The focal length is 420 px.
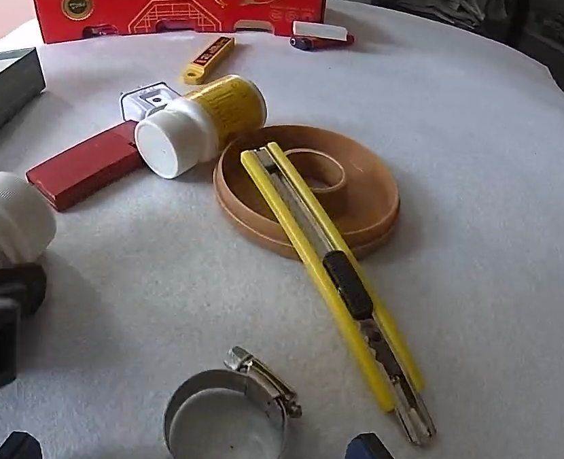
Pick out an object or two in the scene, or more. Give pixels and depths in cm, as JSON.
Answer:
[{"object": "bench", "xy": [493, 264], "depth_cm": 18.5}, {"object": "hose clamp", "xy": [226, 440], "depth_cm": 10.9}]

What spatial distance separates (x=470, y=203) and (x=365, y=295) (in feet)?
0.39

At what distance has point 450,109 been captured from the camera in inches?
12.28

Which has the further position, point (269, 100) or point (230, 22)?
point (230, 22)

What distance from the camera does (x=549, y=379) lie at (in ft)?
0.47

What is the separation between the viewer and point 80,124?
0.23m

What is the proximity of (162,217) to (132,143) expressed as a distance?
5.2cm

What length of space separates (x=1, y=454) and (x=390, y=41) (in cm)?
49.2

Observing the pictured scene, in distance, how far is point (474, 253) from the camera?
188mm

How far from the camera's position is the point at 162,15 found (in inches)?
14.48

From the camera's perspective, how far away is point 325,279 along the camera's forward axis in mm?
140

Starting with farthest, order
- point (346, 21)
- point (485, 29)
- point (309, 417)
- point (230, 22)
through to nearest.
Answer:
point (485, 29), point (346, 21), point (230, 22), point (309, 417)

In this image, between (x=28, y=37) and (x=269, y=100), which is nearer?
(x=269, y=100)

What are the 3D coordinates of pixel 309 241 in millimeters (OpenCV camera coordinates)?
(10, 4, 147)

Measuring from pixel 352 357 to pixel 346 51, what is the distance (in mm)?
323

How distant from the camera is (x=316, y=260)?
0.470ft

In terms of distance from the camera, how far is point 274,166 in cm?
16.6

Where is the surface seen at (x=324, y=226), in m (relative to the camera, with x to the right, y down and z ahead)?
(0.015, -0.001, 0.151)
